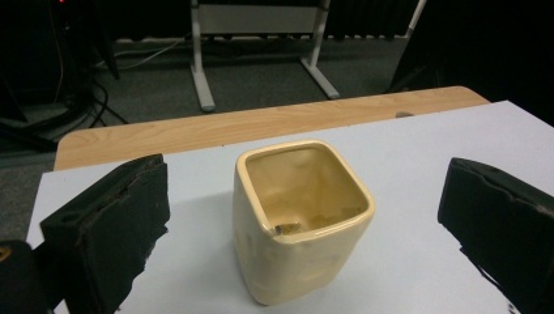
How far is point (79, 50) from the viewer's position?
1334mm

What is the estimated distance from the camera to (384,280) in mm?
269

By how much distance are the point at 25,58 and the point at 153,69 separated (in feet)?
2.193

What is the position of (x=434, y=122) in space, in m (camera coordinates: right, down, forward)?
(0.270, -0.060, 0.485)

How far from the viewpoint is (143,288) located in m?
0.237

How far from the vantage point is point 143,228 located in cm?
7.5

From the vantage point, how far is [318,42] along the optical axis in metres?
1.747

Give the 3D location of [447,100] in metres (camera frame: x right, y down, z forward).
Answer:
(0.359, -0.121, 0.595)

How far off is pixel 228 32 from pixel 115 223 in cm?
171.7

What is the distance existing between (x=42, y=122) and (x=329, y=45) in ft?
6.363

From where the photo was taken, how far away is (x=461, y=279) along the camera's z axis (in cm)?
28.1

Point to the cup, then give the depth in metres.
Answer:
(303, 223), 0.292 metres

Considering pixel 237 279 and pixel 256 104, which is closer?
pixel 237 279

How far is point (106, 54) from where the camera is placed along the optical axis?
132.1 centimetres

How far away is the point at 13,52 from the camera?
3.397ft

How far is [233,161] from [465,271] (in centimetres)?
28.0

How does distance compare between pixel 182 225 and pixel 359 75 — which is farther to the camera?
pixel 359 75

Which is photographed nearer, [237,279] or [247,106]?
[237,279]
